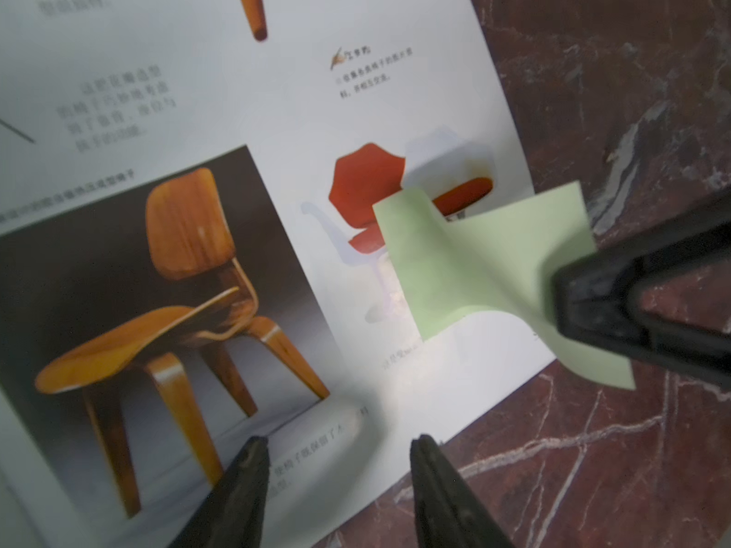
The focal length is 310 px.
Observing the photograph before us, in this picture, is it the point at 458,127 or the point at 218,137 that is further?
the point at 458,127

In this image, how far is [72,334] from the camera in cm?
7.7

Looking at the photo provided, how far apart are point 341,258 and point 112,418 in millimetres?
80

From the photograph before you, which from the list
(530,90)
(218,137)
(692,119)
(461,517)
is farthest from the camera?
(692,119)

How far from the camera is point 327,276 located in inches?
4.13

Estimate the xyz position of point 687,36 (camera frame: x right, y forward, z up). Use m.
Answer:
(0.172, 0.182, 0.120)

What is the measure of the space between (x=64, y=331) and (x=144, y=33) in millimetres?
84

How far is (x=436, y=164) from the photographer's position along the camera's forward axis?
0.123 meters

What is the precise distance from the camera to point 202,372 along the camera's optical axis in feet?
0.293

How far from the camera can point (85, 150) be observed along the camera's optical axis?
7.9cm

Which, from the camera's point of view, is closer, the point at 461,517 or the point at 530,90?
the point at 461,517

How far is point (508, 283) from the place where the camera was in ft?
0.288

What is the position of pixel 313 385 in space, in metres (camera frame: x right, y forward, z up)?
(-0.018, 0.102, -0.035)

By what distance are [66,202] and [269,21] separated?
0.081m

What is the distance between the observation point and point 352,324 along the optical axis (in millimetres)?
108

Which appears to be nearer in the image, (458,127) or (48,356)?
(48,356)

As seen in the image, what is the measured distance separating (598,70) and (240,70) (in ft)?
0.543

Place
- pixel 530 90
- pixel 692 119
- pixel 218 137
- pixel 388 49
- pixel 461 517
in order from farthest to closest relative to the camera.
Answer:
pixel 692 119 > pixel 530 90 > pixel 388 49 > pixel 218 137 > pixel 461 517

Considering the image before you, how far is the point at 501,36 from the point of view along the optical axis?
13.6cm

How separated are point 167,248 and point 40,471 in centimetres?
6.3

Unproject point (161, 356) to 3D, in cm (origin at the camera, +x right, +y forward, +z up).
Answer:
(-6.0, 8.5, -2.3)

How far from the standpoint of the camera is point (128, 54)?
0.084 m

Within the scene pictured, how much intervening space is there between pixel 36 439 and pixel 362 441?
0.093 meters
